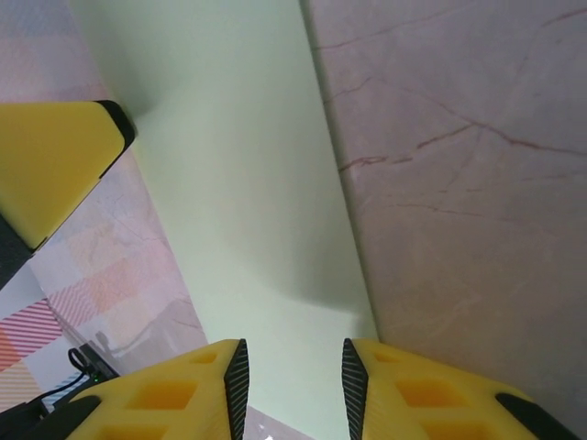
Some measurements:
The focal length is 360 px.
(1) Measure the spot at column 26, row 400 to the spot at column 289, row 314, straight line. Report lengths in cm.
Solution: ~79.4 cm
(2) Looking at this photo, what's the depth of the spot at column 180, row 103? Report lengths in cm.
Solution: ~10.6 cm
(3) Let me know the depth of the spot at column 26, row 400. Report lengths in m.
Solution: ~0.663 m
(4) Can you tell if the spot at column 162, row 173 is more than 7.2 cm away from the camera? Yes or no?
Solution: Yes
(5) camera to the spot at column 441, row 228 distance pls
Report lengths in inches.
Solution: ~2.6 in
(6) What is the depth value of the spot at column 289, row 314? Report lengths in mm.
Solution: ~115 mm
